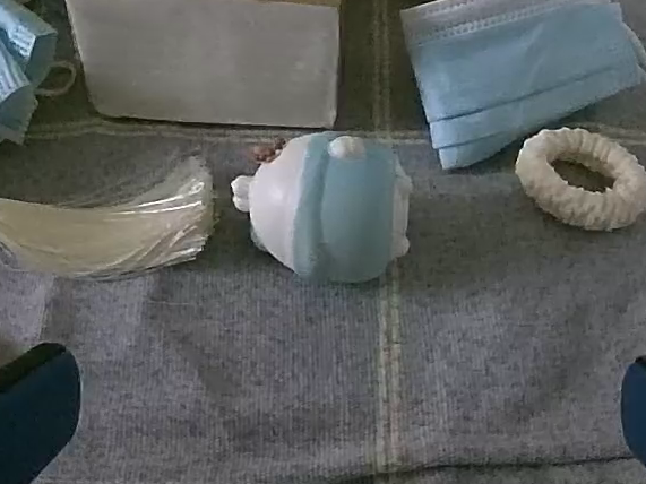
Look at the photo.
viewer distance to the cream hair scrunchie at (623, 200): 27.7 centimetres
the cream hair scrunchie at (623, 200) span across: 4.7 centimetres
